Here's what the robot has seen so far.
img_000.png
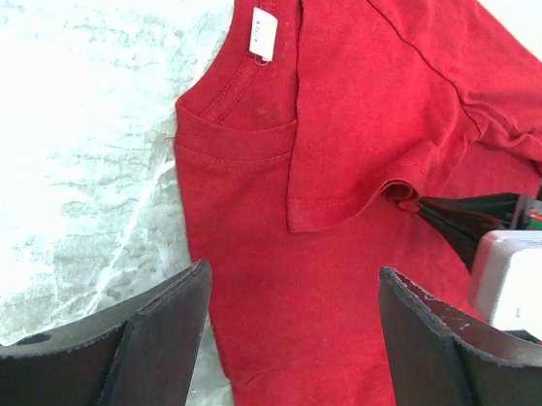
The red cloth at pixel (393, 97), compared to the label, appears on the right side in the image.
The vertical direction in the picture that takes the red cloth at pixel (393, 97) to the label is up.
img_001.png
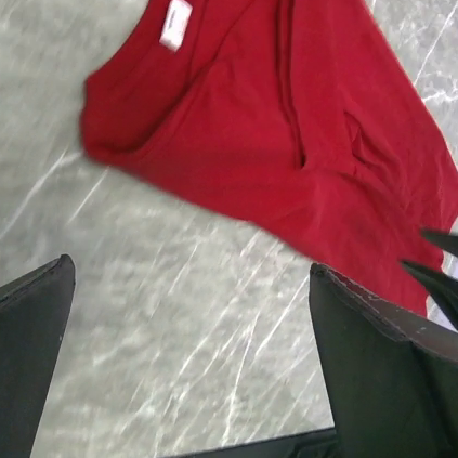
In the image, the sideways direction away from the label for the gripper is right.
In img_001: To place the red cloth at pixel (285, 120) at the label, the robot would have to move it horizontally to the left in the image.
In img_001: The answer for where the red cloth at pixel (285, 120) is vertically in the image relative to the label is down.
